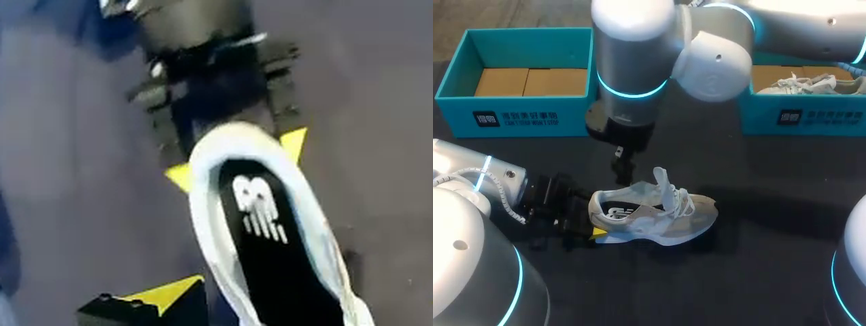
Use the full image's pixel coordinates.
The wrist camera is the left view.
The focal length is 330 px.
Q1. Tell me how far it is between the point at (69, 104) and the dark insole at (275, 266).
A: 42.9 in
B: 83.9 in
C: 21.9 in
D: 11.2 in
A1. D

Q2. In this image, which is closer: the point at (111, 149) or the point at (374, 131)?
A: the point at (374, 131)
B: the point at (111, 149)
A2. A

Q3. Distance from the point at (382, 66) to the point at (67, 216)?
A: 7.4 in
B: 14.6 in
C: 3.7 in
A3. B

Q4. Which one is more in the foreground, the dark insole at (275, 266) or the point at (67, 216)?
A: the point at (67, 216)
B: the dark insole at (275, 266)
A4. B

Q5. Depth of the point at (69, 104) minus depth of the point at (366, 167)?
A: 2.7 in
B: 0.7 in
C: 1.4 in
D: 5.3 in
A5. A

Q6. please estimate depth for the point at (158, 249)
A: 17.5 in
B: 12.3 in
A6. B

Q7. How far off is the point at (158, 249) from the point at (374, 131)?
A: 9.4 in
B: 26.4 in
C: 18.7 in
D: 13.3 in
A7. A

Q8. For this image, determine the depth of the point at (382, 66).
A: 11.4 in
B: 6.7 in
A8. A

